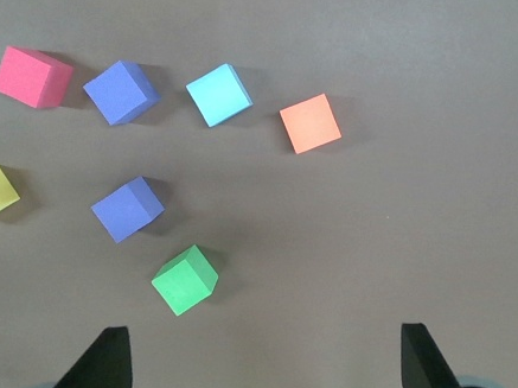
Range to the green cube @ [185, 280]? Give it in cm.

62 centimetres

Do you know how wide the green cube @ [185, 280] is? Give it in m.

0.08 metres

